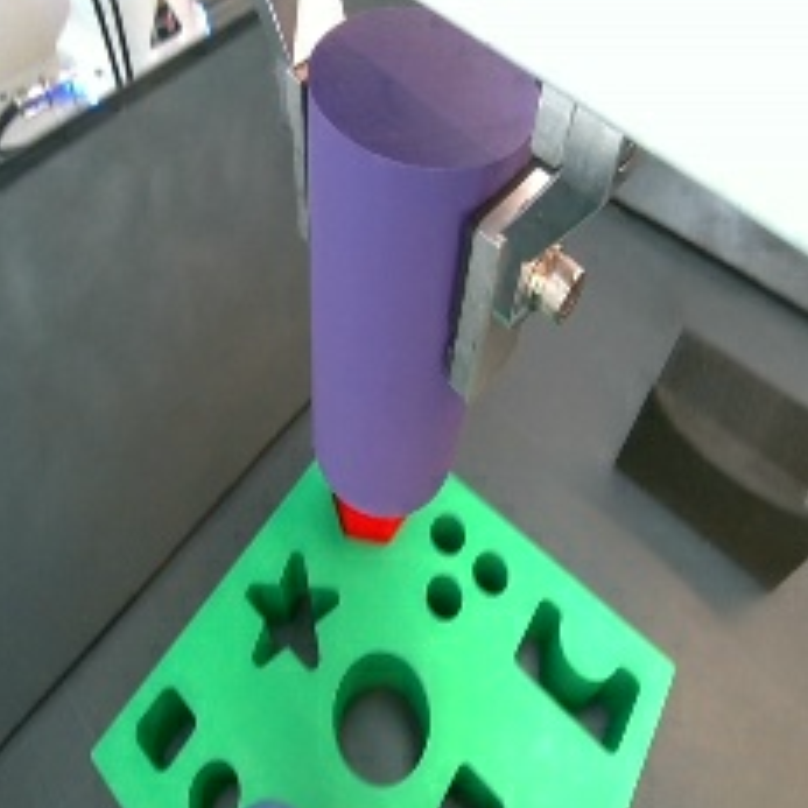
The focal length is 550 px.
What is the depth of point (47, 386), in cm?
34.4
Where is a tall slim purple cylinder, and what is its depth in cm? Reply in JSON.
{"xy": [414, 124], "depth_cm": 12.8}
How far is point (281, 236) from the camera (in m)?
0.436
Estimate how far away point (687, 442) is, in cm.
36.6
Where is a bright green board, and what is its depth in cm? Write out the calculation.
Position in the image: (536, 708)
Opposite edges: (169, 652), (659, 652)
Size in pixels = 659 − 169 = 490 px
Actual size ≈ 27.9 cm
Depth = focal length × actual size ÷ size in pixels = 550 × 27.9 ÷ 490 = 31.3 cm
